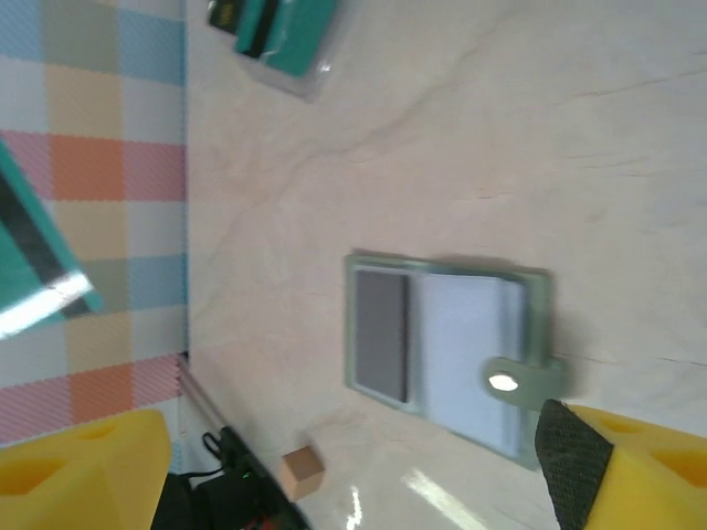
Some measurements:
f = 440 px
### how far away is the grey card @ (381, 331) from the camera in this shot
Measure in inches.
approximately 11.8 in

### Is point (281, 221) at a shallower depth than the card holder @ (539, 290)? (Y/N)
N

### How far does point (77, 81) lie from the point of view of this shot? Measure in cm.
approximately 57.3 cm

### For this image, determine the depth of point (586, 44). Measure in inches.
approximately 7.5 in

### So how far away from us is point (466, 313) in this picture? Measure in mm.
approximately 242 mm

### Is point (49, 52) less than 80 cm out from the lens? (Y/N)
Y

